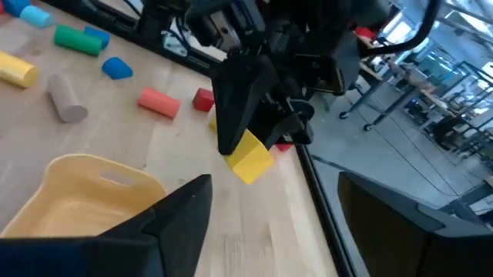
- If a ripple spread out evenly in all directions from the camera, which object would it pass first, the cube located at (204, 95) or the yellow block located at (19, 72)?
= the yellow block
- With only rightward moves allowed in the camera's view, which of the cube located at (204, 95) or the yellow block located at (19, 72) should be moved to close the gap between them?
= the yellow block
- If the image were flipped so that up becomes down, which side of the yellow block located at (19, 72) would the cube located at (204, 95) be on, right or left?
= right
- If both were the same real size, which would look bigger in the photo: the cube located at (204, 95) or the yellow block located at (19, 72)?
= the yellow block
